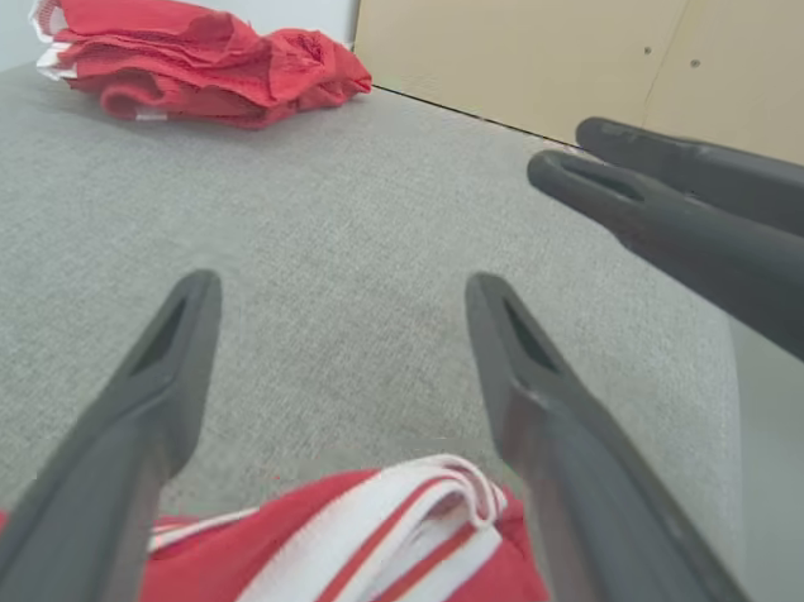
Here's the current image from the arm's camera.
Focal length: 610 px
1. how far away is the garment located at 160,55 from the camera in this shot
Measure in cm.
33.3 cm
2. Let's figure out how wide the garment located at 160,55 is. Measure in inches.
2.4 in
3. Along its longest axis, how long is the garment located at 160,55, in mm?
202 mm
